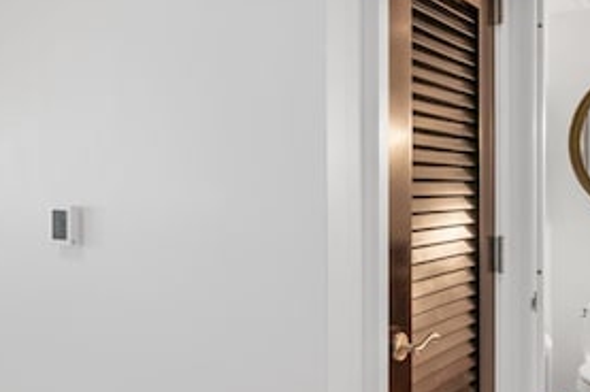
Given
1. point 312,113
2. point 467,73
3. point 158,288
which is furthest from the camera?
point 467,73

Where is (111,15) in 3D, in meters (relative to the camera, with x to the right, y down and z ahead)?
(-0.49, -0.48, 1.80)

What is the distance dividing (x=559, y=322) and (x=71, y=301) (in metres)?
2.89

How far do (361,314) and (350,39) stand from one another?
60cm

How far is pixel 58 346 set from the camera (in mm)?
1966

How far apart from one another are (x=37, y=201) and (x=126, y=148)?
47 centimetres

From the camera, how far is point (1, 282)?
2.18 meters

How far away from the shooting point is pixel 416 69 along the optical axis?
1751 millimetres

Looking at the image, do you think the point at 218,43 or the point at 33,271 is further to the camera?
the point at 33,271

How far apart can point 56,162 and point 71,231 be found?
0.76 ft

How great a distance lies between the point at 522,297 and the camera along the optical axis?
7.30 feet

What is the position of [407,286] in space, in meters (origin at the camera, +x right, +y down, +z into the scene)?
(0.27, 0.22, 1.68)

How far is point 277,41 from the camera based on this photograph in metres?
1.46

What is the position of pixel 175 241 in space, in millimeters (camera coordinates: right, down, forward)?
(-296, 114, 1651)

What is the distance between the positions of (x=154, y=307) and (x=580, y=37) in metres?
3.03

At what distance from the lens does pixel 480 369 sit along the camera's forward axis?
82.7 inches

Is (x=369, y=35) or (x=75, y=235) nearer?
(x=369, y=35)

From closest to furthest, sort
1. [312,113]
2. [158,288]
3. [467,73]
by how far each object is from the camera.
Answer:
[312,113]
[158,288]
[467,73]

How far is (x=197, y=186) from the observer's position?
161 centimetres

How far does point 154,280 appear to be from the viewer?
5.57 ft

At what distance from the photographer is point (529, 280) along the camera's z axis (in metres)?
2.24

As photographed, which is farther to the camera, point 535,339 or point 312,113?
point 535,339

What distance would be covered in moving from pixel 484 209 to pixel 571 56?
2.08 metres
